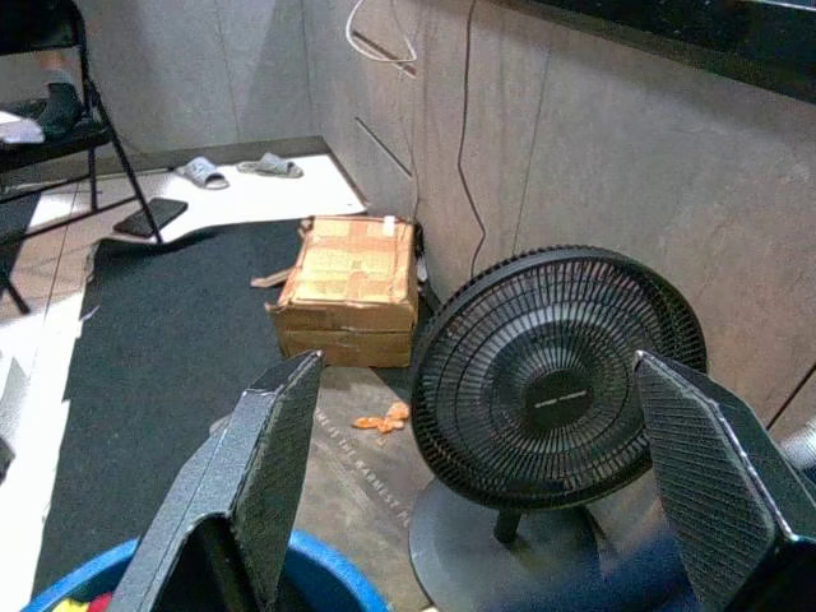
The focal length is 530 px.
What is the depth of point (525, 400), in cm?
56.1
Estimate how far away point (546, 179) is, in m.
0.790
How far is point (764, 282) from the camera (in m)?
0.499
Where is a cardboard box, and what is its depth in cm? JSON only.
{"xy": [347, 305], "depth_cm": 107.9}
